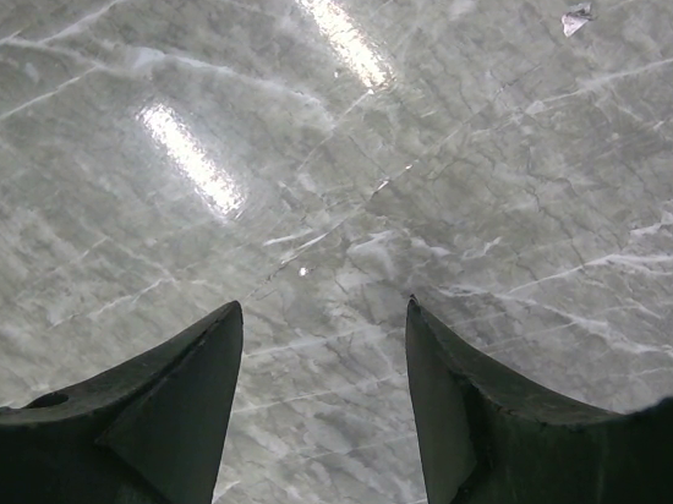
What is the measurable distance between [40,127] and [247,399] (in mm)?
168

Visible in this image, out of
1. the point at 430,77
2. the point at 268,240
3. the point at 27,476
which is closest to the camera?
the point at 27,476

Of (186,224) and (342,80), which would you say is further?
(186,224)

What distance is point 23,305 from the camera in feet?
0.826

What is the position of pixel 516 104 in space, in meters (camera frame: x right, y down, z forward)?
(0.079, -0.064, 0.209)

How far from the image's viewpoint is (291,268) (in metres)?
0.234

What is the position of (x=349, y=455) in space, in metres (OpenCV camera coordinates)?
(0.007, 0.108, 0.254)

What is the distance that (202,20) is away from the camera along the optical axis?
8.40 inches

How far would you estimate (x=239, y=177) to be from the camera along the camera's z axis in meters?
0.227

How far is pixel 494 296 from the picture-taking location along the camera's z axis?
22.9cm

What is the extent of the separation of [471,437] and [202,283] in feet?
0.618

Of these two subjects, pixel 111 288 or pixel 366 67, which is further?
pixel 111 288

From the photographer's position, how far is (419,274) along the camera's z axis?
230 millimetres

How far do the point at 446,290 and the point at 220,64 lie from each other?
14.7 centimetres

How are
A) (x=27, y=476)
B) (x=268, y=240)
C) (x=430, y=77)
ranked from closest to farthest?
(x=27, y=476) < (x=430, y=77) < (x=268, y=240)

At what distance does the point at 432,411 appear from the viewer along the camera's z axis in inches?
4.18

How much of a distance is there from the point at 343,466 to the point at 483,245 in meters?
0.138

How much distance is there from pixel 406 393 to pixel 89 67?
21.8 centimetres

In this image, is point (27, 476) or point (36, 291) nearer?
point (27, 476)

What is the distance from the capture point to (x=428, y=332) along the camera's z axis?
0.384 feet

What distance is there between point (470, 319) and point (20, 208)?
0.755 ft

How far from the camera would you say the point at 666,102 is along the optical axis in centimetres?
20.4

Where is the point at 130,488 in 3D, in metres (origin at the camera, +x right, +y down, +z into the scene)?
(-0.032, 0.036, 0.073)
